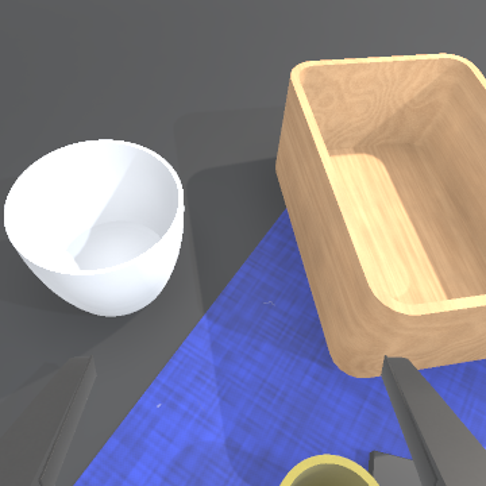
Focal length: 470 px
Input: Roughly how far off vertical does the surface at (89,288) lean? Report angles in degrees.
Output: 4 deg
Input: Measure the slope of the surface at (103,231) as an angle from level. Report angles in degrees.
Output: 1 deg
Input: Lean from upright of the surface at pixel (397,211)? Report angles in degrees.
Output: 90 deg
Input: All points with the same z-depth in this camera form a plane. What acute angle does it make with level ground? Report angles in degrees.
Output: 35 deg
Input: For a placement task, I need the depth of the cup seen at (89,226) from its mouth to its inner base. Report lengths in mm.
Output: 65 mm
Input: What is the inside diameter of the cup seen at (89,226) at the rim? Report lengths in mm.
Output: 91 mm
